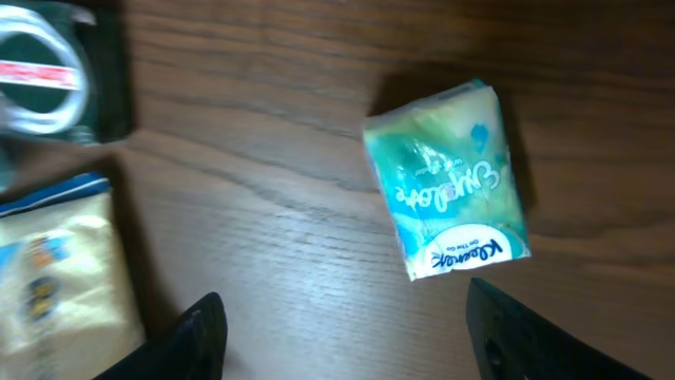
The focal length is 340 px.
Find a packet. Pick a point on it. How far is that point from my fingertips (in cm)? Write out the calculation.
Where the fingertips would meet: pixel (333, 314), depth ~ 9.5 cm
Packet: pixel (437, 146), depth ~ 13.0 cm
Ahead = object depth - fingertip depth = 13.0 - 9.5 = 3.5 cm
Right of the fingertips ~ 3.9 cm
Down from the fingertips ~ -5.1 cm
Straight-line distance = sqrt(ahead**2 + right**2 + down**2) = sqrt(3.5**2 + 3.9**2 + (-5.1)**2) = 7.3 cm
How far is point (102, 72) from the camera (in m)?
0.16
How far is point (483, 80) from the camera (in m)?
0.15
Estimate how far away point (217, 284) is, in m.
0.21
